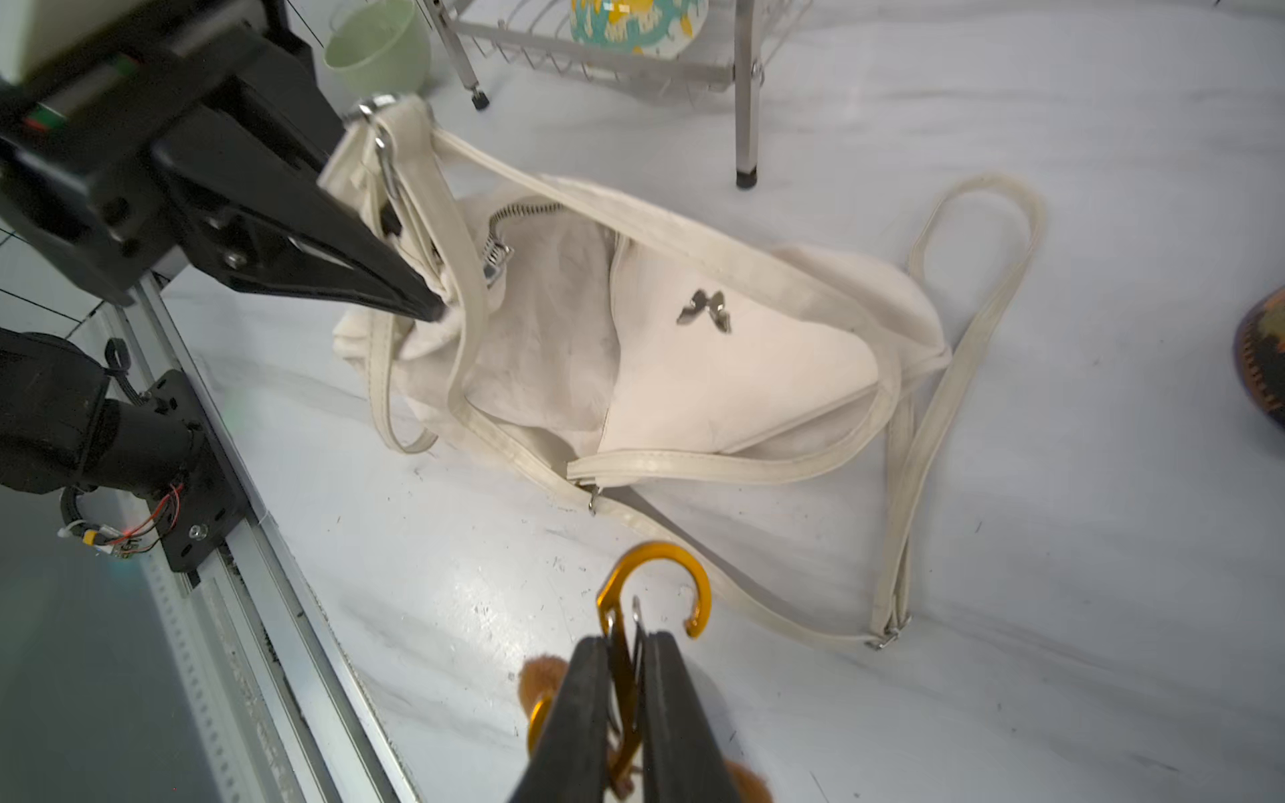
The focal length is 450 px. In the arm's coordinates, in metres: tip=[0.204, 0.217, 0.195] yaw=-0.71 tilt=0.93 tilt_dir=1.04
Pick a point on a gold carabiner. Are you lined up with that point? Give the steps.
Gold carabiner: pixel (657, 578)
Spot straight below the gripper: (699, 643)
Error right in the picture ≈ -0.022 m
Error up in the picture ≈ 0.032 m
Picture right, in the arm's axes = (cos(yaw), sin(yaw)) = (cos(-0.71), sin(-0.71)) = (0.758, -0.652)
Picture up, in the arm's axes = (-sin(yaw), cos(yaw)) = (0.652, 0.758)
Move = error right · picture right + error up · picture up = -0.022 · (0.758, -0.652) + 0.032 · (0.652, 0.758) = (0.004, 0.039) m
Target = tip + move = (0.204, 0.217) + (0.004, 0.039) = (0.208, 0.256) m
Length of the move = √(0.004² + 0.039²) = 0.039 m
Lined up (within 0.02 m)? 0.039 ≥ 0.02, so no
